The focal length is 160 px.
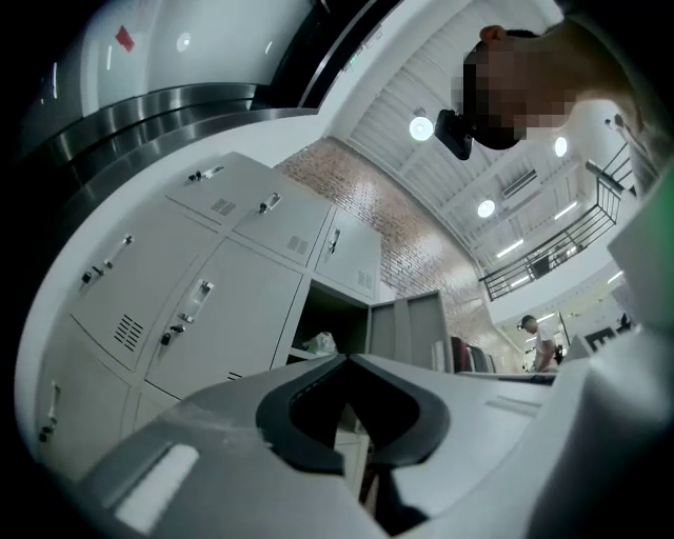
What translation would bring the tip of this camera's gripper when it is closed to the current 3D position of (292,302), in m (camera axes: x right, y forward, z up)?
(-0.139, 0.316, -0.033)

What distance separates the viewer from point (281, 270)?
0.453 metres

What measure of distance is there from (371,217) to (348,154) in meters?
1.902

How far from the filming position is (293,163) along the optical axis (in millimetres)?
1538

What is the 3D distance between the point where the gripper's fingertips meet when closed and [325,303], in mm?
477

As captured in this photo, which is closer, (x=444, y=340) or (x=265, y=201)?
(x=444, y=340)

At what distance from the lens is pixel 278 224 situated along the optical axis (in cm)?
52.4

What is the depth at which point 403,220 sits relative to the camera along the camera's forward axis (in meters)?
2.309

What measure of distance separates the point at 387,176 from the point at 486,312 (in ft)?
12.865

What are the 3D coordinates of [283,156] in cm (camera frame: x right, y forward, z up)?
(-58.9, 141.7, 122.2)

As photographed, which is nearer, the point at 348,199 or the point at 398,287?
the point at 398,287

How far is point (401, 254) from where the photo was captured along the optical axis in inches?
68.35

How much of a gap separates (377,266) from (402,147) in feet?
13.258

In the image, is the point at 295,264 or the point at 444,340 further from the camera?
the point at 295,264

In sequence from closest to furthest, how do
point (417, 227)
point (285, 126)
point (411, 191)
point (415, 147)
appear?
point (285, 126)
point (417, 227)
point (415, 147)
point (411, 191)

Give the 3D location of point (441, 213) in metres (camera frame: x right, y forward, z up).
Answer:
(2.917, 3.943, 1.672)

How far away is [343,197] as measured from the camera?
66.39 inches

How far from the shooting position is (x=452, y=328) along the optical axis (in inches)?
64.86

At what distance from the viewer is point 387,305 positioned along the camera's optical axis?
52.9 centimetres

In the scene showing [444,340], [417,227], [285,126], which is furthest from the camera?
[417,227]

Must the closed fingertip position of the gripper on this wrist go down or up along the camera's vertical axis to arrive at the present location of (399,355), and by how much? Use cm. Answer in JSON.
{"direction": "down", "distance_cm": 18.0}

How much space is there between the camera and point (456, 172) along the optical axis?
3.152m

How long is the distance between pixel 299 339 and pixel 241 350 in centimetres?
32.2

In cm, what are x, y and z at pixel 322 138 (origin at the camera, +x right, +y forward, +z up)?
(-32.2, 252.4, 256.4)

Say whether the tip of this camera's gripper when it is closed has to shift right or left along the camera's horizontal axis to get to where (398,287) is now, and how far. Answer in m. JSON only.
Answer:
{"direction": "right", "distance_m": 0.533}

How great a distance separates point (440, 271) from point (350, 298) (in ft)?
7.336

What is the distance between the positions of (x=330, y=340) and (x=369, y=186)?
94.17 inches
